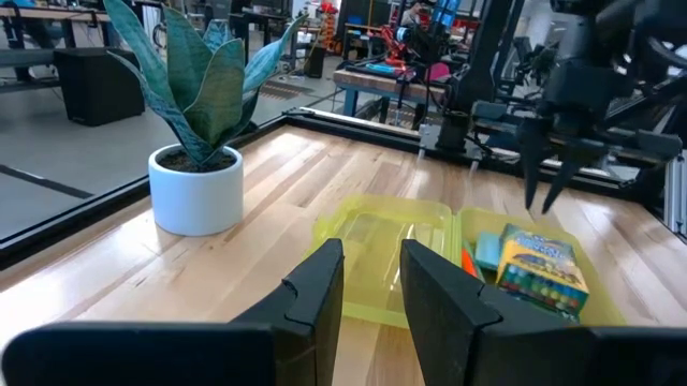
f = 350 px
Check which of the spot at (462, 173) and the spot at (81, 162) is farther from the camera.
spot at (81, 162)
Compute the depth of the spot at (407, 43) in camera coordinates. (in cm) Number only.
142.0
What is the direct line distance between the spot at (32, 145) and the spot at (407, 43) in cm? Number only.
256.9
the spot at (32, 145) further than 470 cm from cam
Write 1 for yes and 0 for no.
0
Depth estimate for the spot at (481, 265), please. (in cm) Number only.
37.8
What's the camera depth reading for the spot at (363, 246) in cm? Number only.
39.1
